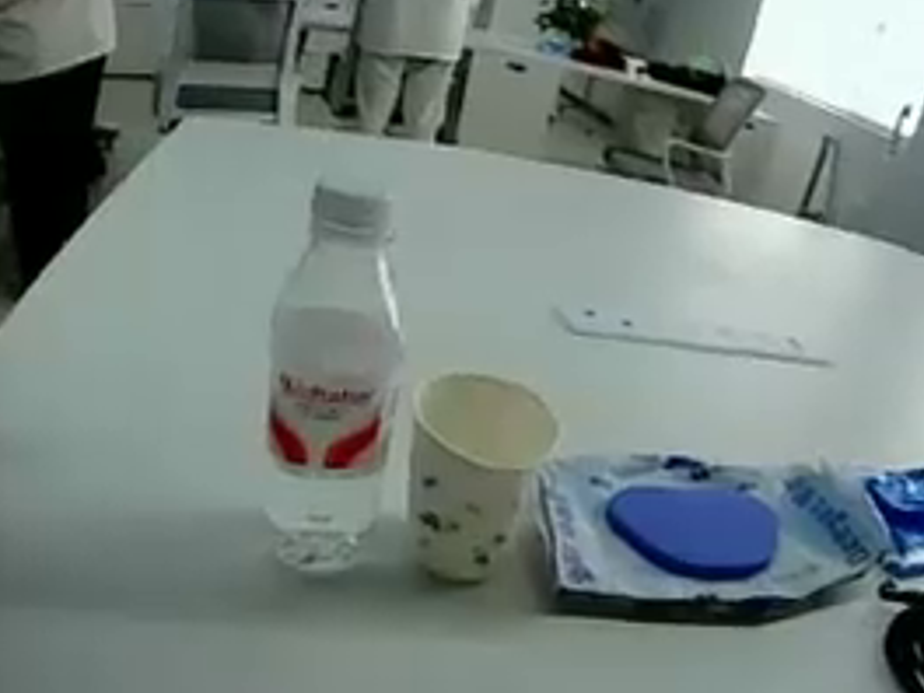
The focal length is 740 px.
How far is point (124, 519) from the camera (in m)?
0.319
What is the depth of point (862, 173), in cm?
334.1
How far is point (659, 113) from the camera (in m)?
3.610
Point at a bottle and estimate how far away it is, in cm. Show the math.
Pixel: (341, 351)
Endpoints: (272, 374), (398, 379)
Size in the image = √((398 − 272)² + (379 − 374)²) = 126 px
Real size ≈ 4.9 cm
Depth = focal length × real size / size in the image = 740 × 4.9 / 126 = 28.8 cm
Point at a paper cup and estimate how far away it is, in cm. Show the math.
Pixel: (488, 432)
Endpoints: (476, 580), (487, 374)
Size in the image = √((487 − 476)² + (580 − 374)²) = 206 px
Real size ≈ 9.7 cm
Depth = focal length × real size / size in the image = 740 × 9.7 / 206 = 34.8 cm
